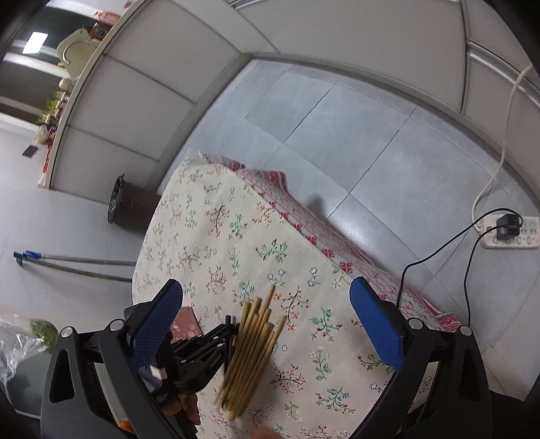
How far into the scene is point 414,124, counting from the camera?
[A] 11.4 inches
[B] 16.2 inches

[B] 16.2 inches

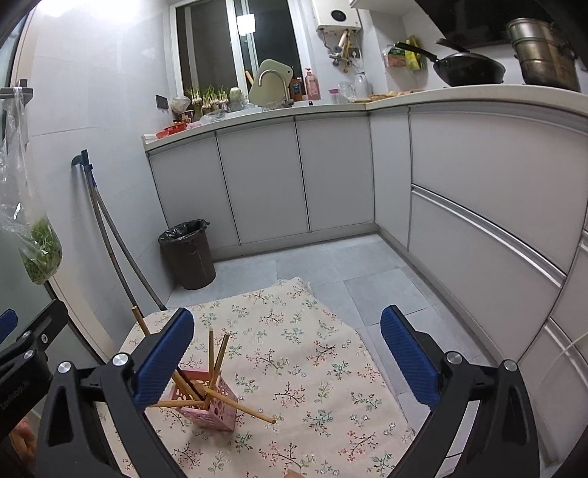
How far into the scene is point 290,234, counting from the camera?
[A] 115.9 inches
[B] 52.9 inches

[B] 52.9 inches

